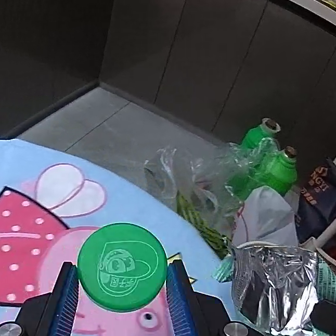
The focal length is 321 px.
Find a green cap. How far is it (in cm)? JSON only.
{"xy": [122, 266], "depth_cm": 12.0}
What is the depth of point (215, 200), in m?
1.022
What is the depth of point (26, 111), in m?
1.190
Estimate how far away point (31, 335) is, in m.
0.077
